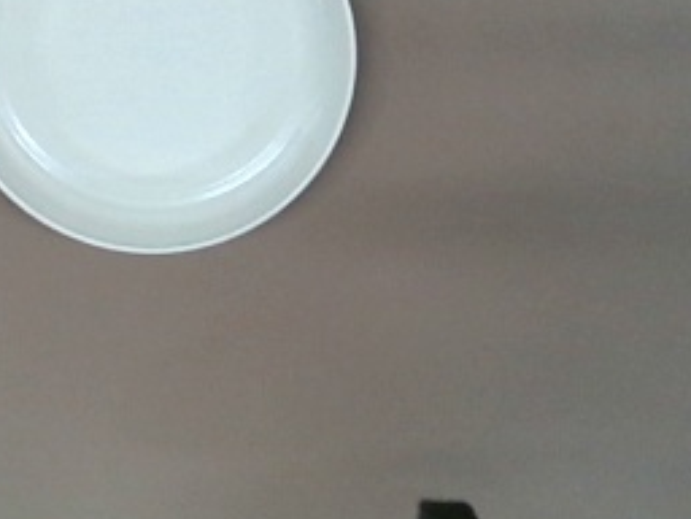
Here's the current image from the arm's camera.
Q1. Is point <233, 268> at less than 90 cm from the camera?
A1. yes

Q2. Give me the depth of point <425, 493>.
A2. It's roughly 64.3 cm from the lens.

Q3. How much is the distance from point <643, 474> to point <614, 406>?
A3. Approximately 5.1 cm.

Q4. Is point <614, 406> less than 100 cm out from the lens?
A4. yes

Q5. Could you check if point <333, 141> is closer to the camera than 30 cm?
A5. no

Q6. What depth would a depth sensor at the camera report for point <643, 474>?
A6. Approximately 65.3 cm.

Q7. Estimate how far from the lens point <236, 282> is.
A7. 56.9 cm from the camera.

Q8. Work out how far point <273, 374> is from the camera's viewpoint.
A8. The camera is 59.6 cm from point <273, 374>.

